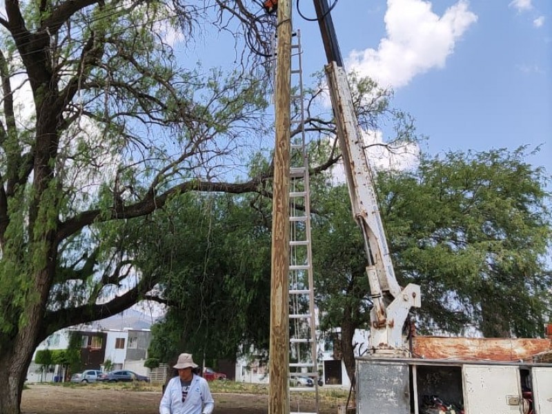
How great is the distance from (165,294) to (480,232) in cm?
938

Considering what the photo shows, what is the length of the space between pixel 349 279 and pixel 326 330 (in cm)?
338

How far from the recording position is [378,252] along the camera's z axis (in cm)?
730

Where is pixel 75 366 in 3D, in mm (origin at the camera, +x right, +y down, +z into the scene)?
(-12275, 9739, 29250)

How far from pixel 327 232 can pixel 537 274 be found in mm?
5825

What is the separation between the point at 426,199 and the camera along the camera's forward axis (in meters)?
13.0

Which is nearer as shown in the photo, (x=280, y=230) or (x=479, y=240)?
(x=280, y=230)

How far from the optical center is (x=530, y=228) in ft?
41.9

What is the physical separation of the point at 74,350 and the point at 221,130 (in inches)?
427

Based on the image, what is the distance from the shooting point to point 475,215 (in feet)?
42.9

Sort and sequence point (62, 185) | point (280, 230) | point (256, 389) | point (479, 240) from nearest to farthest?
point (280, 230)
point (62, 185)
point (479, 240)
point (256, 389)

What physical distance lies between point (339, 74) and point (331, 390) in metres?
34.4

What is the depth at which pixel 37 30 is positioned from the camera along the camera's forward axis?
10930mm

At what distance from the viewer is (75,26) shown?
10.9 m

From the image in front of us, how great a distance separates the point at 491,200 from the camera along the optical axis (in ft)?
42.5

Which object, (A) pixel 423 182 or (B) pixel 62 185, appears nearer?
(B) pixel 62 185

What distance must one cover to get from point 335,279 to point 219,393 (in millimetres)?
21571

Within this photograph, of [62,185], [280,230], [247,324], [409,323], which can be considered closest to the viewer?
[280,230]

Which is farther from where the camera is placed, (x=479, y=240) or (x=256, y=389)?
(x=256, y=389)

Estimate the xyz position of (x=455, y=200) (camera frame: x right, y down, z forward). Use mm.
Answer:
(5087, -186, 13570)

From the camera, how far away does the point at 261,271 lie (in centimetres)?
1377

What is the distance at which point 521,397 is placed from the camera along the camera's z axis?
17.4 feet

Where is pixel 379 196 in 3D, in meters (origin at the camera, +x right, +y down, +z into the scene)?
(3.01, -0.29, 13.84)
